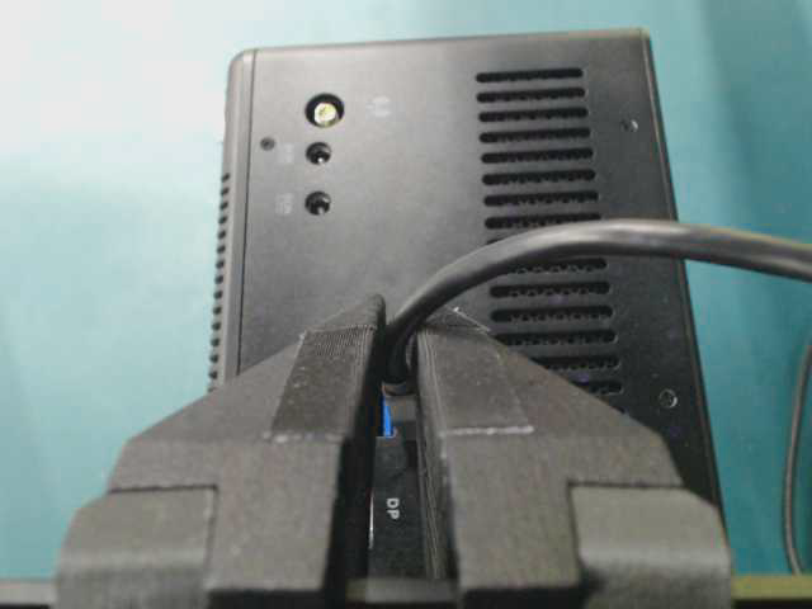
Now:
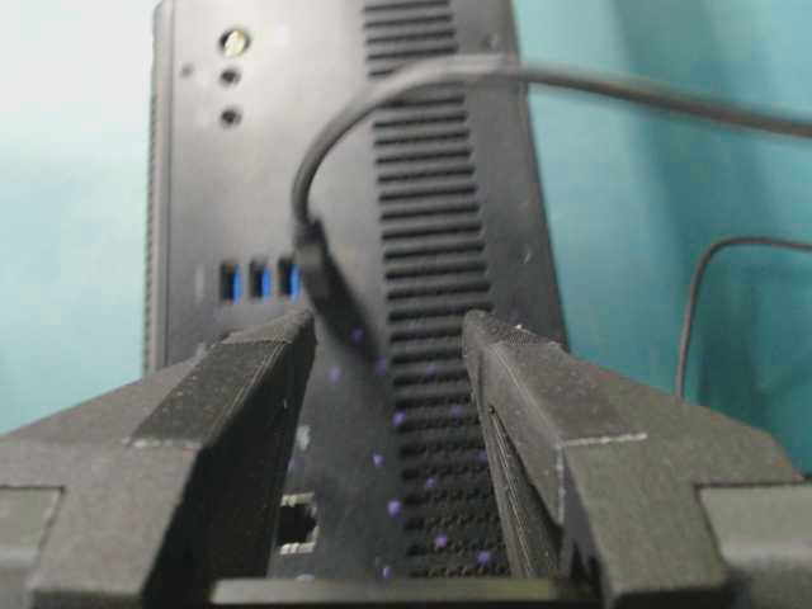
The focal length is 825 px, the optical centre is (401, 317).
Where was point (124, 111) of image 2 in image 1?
[164, 119]
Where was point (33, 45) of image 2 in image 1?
[65, 37]
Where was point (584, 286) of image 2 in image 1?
hidden
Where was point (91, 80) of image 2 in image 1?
[128, 82]
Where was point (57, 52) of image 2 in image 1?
[92, 47]
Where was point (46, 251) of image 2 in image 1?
[71, 274]
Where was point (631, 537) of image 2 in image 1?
on the gripper
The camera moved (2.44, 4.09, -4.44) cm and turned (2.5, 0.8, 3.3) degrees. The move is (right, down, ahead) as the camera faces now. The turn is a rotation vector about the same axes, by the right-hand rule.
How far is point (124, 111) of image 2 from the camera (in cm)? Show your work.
Same point in image 1: (164, 119)
Lens distortion: small
Corrected for the turn = (164, 119) rotated by (-2.5, -0.8, -3.3) degrees = (144, 170)
Disparity in y = 170 - 111 = 59 px
Pixels from centre = 170 - 317 = -147 px
Depth = (focal length * move down - pixels from centre * move ahead) / disparity = (825 * 4.09 - (-147) * (-4.44)) / 59 = (3374.25 - 652.68) / 59 = 2721.57 / 59 = 46.1 cm
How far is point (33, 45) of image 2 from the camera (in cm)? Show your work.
Same point in image 1: (65, 37)
Lens distortion: small
Corrected for the turn = (65, 37) rotated by (-2.5, -0.8, -3.3) degrees = (42, 95)
Disparity in y = 95 - 45 = 50 px
Pixels from centre = 95 - 317 = -222 px
Depth = (focal length * move down - pixels from centre * move ahead) / disparity = (825 * 4.09 - (-222) * (-4.44)) / 50 = (3374.25 - 985.68) / 50 = 2388.57 / 50 = 47.8 cm
